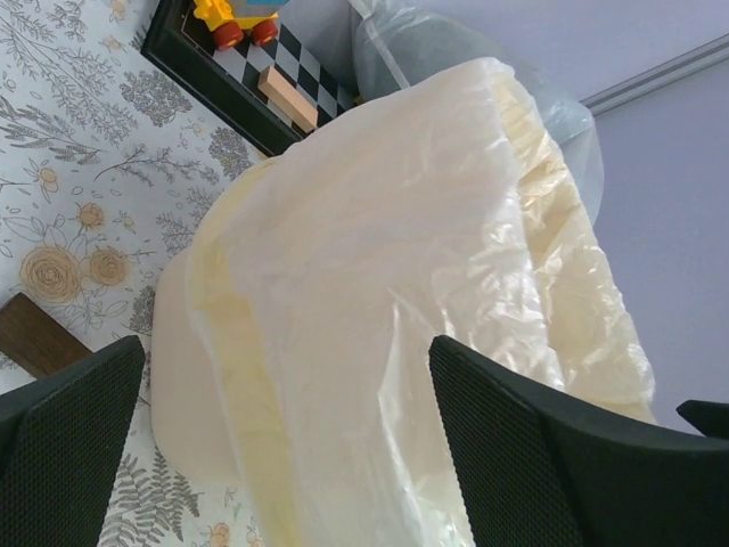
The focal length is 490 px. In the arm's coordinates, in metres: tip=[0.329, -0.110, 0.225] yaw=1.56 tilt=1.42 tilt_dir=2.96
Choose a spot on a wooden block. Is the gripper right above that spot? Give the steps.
Wooden block: at (22, 331)
Going straight down, the gripper lands at: (17, 425)
Error right in the image ~ -0.016 m
Error up in the image ~ 0.049 m
Image right, in the arm's axes = (cos(yaw), sin(yaw)) = (cos(1.56), sin(1.56)) = (0.011, 1.000)
Image up, in the arm's axes = (-sin(yaw), cos(yaw)) = (-1.000, 0.011)
Move = error right * image right + error up * image up = -0.016 * (0.011, 1.000) + 0.049 * (-1.000, 0.011) = (-0.049, -0.015) m
Goal = tip + move = (0.329, -0.110) + (-0.049, -0.015) = (0.280, -0.125) m
Distance to move = sqrt((-0.049)**2 + (-0.015)**2) = 0.051 m
Lined up (within 0.02 m)? 0.051 >= 0.02, so no
